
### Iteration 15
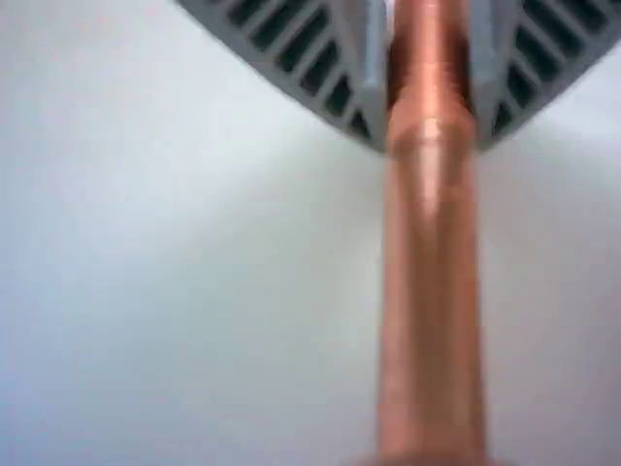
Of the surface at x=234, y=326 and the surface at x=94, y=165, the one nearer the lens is the surface at x=94, y=165.

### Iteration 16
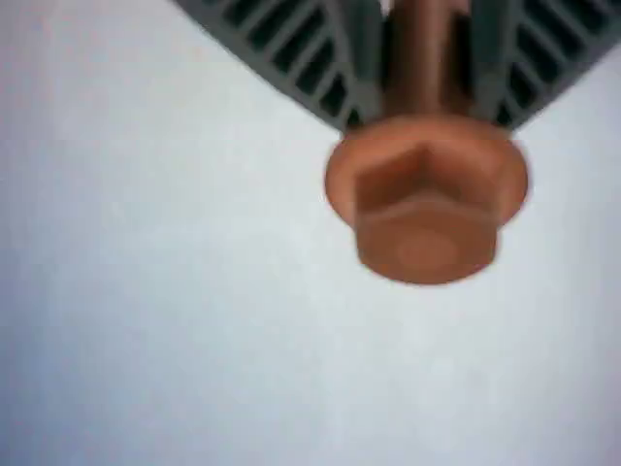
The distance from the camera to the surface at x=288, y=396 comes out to 25.4 centimetres.
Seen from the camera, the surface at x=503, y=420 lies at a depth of 25.9 centimetres.
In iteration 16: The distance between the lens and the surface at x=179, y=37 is 17.7 centimetres.
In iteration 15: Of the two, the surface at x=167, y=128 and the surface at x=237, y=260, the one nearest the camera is the surface at x=167, y=128.

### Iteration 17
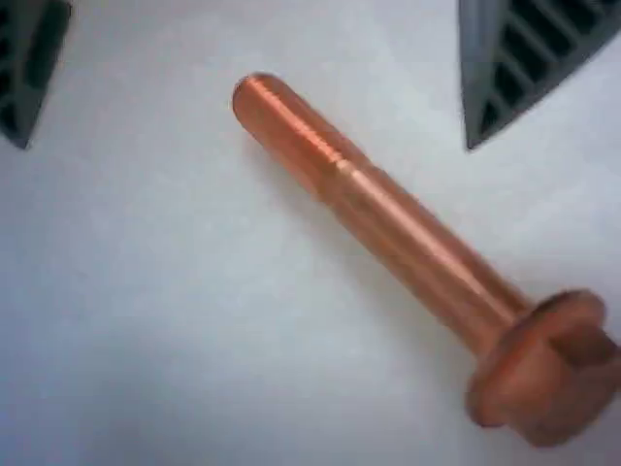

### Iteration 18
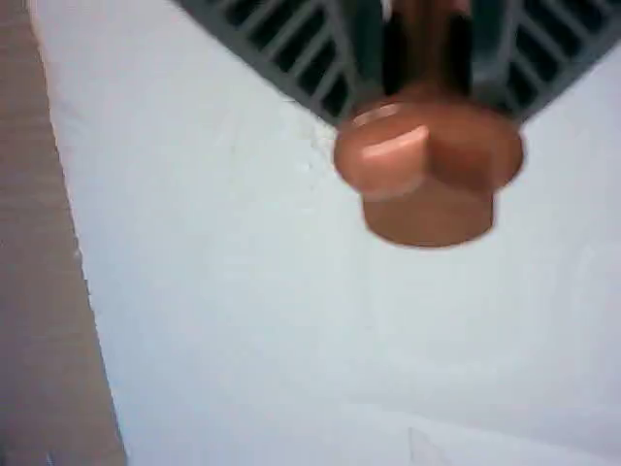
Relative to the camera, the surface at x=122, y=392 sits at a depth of 22.9 centimetres.

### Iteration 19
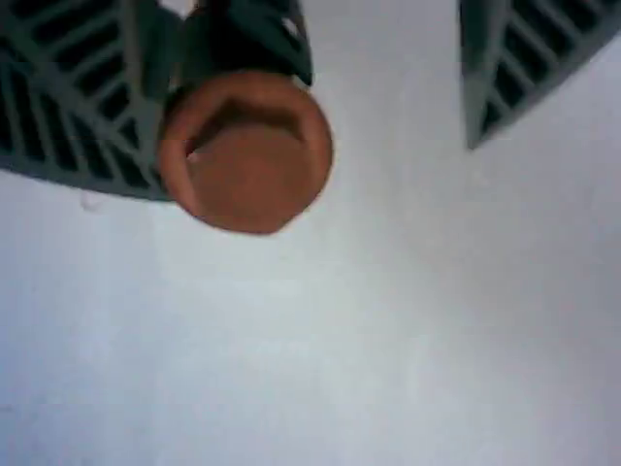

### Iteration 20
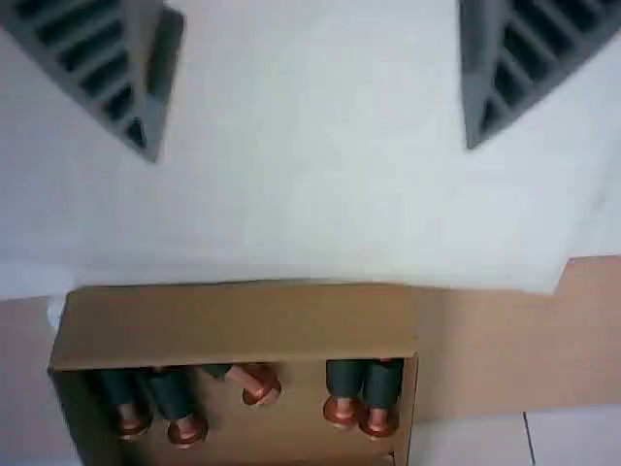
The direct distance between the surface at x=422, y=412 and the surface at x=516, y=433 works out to 5.2 centimetres.
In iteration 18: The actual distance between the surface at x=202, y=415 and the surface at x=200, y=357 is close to 3.1 centimetres.
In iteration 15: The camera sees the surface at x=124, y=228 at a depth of 14.5 centimetres.
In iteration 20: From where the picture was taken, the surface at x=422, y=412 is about 26.2 centimetres away.
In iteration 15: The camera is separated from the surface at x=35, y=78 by 12.4 centimetres.
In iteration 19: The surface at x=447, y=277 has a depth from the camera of 24.5 centimetres.
